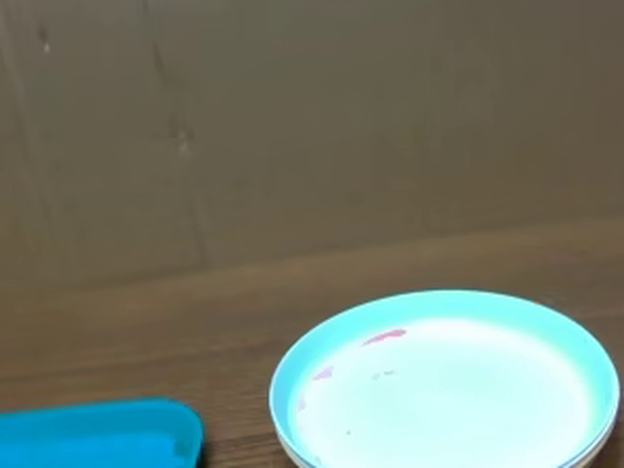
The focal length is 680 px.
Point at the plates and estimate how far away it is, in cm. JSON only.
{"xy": [445, 402], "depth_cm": 38.8}
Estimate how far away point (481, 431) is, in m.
0.362
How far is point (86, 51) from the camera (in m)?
0.584
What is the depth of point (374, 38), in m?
0.546
